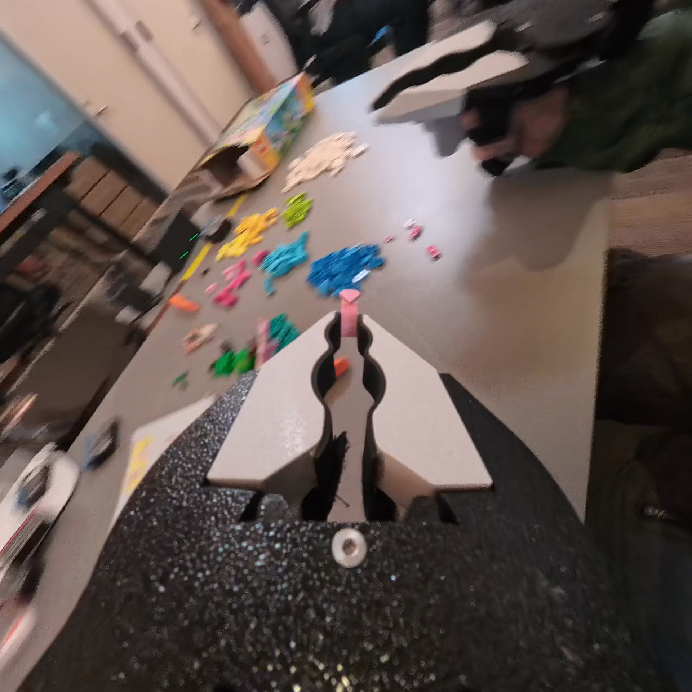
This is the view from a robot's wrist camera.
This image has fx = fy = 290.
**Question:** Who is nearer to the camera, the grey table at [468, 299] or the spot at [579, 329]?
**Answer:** The spot at [579, 329].

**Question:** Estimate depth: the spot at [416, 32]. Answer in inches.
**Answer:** 62.2 in.

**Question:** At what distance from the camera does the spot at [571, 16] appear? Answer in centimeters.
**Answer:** 19.5 cm.

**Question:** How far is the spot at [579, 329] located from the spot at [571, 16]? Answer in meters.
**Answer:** 0.210 m.

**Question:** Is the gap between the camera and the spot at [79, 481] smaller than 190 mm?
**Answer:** No.

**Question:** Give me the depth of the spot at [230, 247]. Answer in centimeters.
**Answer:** 50.7 cm.

